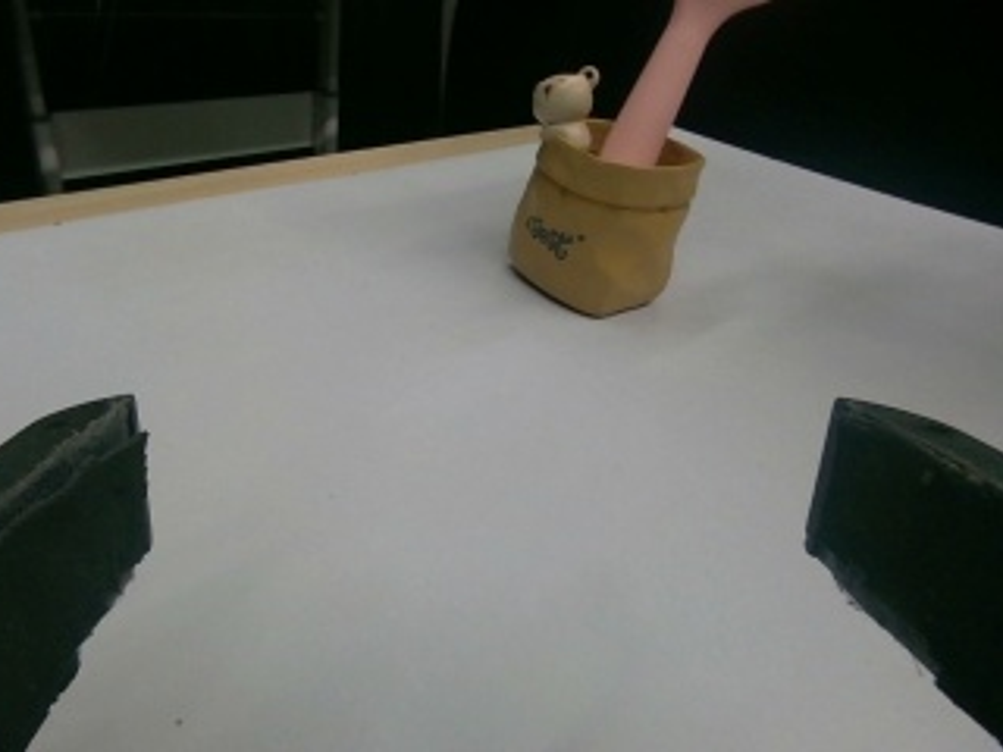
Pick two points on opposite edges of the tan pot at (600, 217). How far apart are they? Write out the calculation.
True size: about 7.4 cm
Edge pixels: (524, 197), (671, 240)
Size in pixels = sqrt((671 - 524)^2 + (240 - 197)^2) = 153 px
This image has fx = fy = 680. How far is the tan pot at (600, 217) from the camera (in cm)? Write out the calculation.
Distance from the camera = focal length * true size / size in pixels = 680 * 7.4 / 153 = 32.9 cm
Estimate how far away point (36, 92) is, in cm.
142.3
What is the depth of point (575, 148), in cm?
31.1
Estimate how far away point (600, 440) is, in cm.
26.4
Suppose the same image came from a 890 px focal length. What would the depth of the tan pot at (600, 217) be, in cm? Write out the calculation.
Distance from the camera = focal length * true size / size in pixels = 890 * 7.4 / 153 = 43.0 cm
